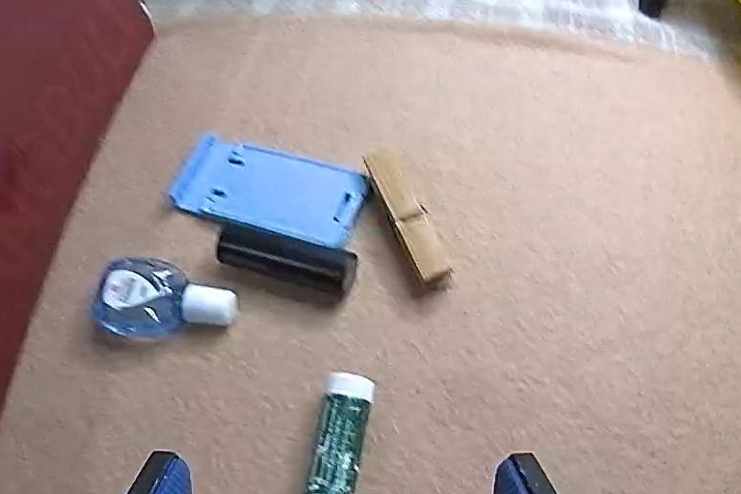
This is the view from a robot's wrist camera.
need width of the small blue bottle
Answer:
2.8 centimetres
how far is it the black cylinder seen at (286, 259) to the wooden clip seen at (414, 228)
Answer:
4.7 centimetres
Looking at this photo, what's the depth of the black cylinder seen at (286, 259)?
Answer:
21.3 centimetres
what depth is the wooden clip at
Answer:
21.2 centimetres
